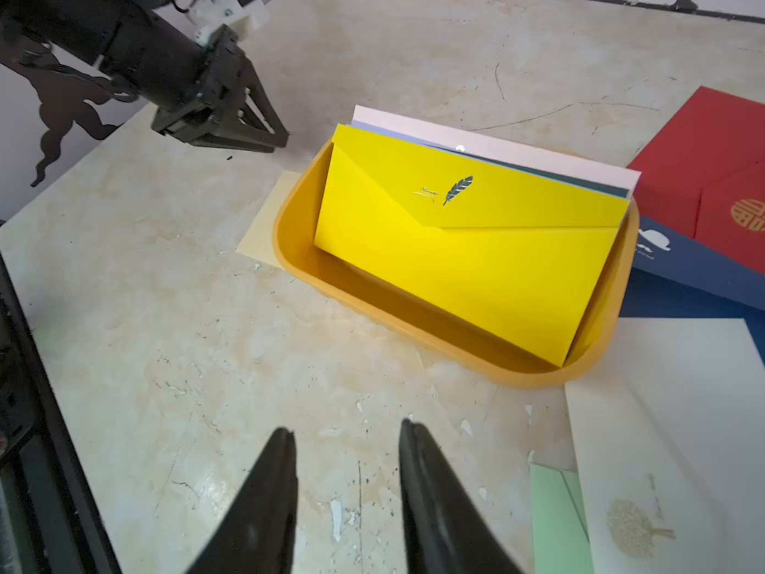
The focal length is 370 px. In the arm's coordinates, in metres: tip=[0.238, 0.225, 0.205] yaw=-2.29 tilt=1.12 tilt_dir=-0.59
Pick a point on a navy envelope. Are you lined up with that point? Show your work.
Navy envelope: at (686, 283)
Going straight down, the gripper lands at: (426, 497)
Gap right in the picture ~ 0.194 m
Gap up in the picture ~ 0.112 m
Picture right, in the arm's axes = (cos(yaw), sin(yaw)) = (cos(-2.29), sin(-2.29)) = (-0.659, -0.752)
Picture up, in the arm's axes = (-sin(yaw), cos(yaw)) = (0.752, -0.659)
Move = gap right * picture right + gap up * picture up = 0.194 * (-0.659, -0.752) + 0.112 * (0.752, -0.659) = (-0.044, -0.220) m
Goal = tip + move = (0.238, 0.225) + (-0.044, -0.220) = (0.194, 0.005) m
Distance to move = sqrt((-0.044)**2 + (-0.220)**2) = 0.224 m
Lined up (within 0.02 m)? 0.224 >= 0.02, so no
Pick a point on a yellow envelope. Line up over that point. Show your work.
Yellow envelope: at (493, 240)
Going straight down, the gripper lands at: (426, 497)
Gap right in the picture ~ 0.071 m
Gap up in the picture ~ 0.138 m
Picture right, in the arm's axes = (cos(yaw), sin(yaw)) = (cos(-2.29), sin(-2.29)) = (-0.659, -0.752)
Picture up, in the arm's axes = (-sin(yaw), cos(yaw)) = (0.752, -0.659)
Move = gap right * picture right + gap up * picture up = 0.071 * (-0.659, -0.752) + 0.138 * (0.752, -0.659) = (0.057, -0.144) m
Goal = tip + move = (0.238, 0.225) + (0.057, -0.144) = (0.295, 0.081) m
Distance to move = sqrt(0.057**2 + (-0.144)**2) = 0.155 m
Lined up already (within 0.02 m)? 0.155 >= 0.02, so no
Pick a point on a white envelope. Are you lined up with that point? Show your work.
White envelope: at (511, 153)
Going straight down, the gripper lands at: (426, 497)
Gap right in the picture ~ 0.094 m
Gap up in the picture ~ 0.190 m
Picture right, in the arm's axes = (cos(yaw), sin(yaw)) = (cos(-2.29), sin(-2.29)) = (-0.659, -0.752)
Picture up, in the arm's axes = (-sin(yaw), cos(yaw)) = (0.752, -0.659)
Move = gap right * picture right + gap up * picture up = 0.094 * (-0.659, -0.752) + 0.190 * (0.752, -0.659) = (0.081, -0.196) m
Goal = tip + move = (0.238, 0.225) + (0.081, -0.196) = (0.319, 0.029) m
Distance to move = sqrt(0.081**2 + (-0.196)**2) = 0.212 m
Lined up (within 0.02 m)? 0.212 >= 0.02, so no
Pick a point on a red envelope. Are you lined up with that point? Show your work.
Red envelope: at (741, 164)
Going straight down, the gripper lands at: (426, 497)
Gap right in the picture ~ 0.282 m
Gap up in the picture ~ 0.208 m
Picture right, in the arm's axes = (cos(yaw), sin(yaw)) = (cos(-2.29), sin(-2.29)) = (-0.659, -0.752)
Picture up, in the arm's axes = (-sin(yaw), cos(yaw)) = (0.752, -0.659)
Move = gap right * picture right + gap up * picture up = 0.282 * (-0.659, -0.752) + 0.208 * (0.752, -0.659) = (-0.029, -0.349) m
Goal = tip + move = (0.238, 0.225) + (-0.029, -0.349) = (0.209, -0.124) m
Distance to move = sqrt((-0.029)**2 + (-0.349)**2) = 0.350 m
Lined up (within 0.02 m)? 0.350 >= 0.02, so no
